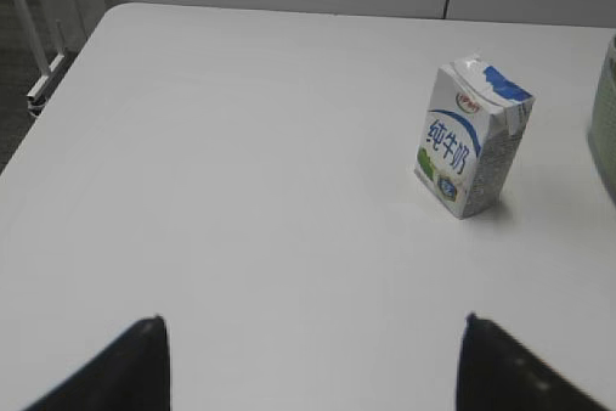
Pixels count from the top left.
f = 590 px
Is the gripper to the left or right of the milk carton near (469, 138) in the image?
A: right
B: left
B: left
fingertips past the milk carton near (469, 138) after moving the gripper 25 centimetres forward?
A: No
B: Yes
A: No
